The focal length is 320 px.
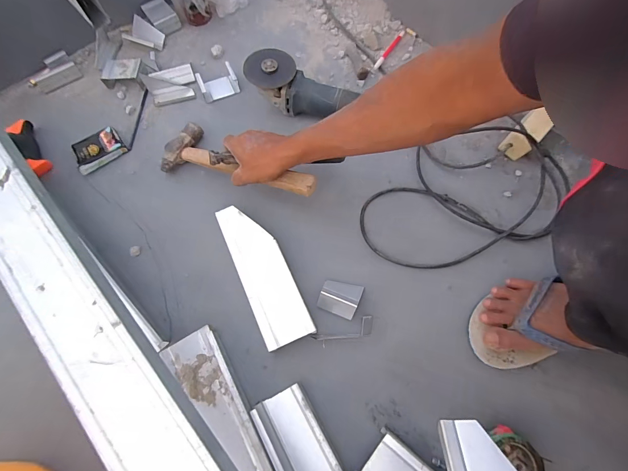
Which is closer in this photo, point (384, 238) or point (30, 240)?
point (30, 240)

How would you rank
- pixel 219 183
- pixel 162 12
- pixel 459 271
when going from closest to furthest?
pixel 459 271 < pixel 219 183 < pixel 162 12

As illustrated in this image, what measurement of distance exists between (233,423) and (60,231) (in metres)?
0.323

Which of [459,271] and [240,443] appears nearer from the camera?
[240,443]

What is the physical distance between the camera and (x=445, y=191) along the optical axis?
1.936 ft

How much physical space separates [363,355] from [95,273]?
376mm

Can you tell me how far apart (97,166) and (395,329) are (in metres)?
0.612

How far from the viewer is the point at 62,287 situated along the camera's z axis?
0.352 m

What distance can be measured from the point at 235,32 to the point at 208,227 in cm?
48.8

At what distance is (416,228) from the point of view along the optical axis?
1.840 ft

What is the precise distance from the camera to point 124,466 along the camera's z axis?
29.4cm

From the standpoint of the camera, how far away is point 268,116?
67.1 centimetres

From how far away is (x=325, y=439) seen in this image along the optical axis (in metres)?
0.425

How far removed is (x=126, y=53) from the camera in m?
0.723

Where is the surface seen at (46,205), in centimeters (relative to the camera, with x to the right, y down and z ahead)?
(-32.5, -3.7, 39.2)

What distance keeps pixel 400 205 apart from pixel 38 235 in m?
0.517

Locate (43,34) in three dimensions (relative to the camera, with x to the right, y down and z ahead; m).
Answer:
(-0.553, -0.410, 0.660)

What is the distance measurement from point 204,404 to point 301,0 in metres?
0.892

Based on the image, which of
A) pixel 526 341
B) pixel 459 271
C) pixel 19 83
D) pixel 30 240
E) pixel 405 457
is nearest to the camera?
pixel 30 240

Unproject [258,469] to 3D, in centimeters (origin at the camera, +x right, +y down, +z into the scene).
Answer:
(-7.1, 29.9, 41.5)

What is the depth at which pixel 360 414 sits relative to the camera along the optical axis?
455 mm

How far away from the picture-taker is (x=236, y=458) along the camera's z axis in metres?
0.417

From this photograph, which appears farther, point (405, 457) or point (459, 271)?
point (459, 271)
